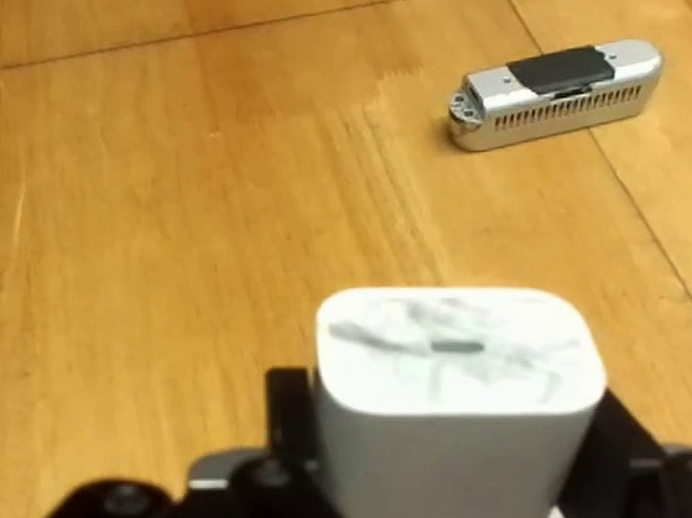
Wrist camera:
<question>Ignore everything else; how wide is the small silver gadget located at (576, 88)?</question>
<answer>0.032 m.</answer>
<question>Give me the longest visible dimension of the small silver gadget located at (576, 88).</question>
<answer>0.088 m.</answer>
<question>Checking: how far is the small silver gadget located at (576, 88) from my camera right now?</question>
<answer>0.361 m.</answer>
